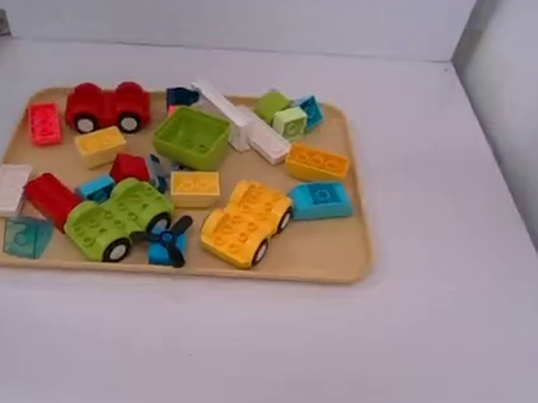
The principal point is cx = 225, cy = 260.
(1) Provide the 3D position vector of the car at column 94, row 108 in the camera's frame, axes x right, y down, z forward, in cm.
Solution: (-14.6, -17.0, 55.7)
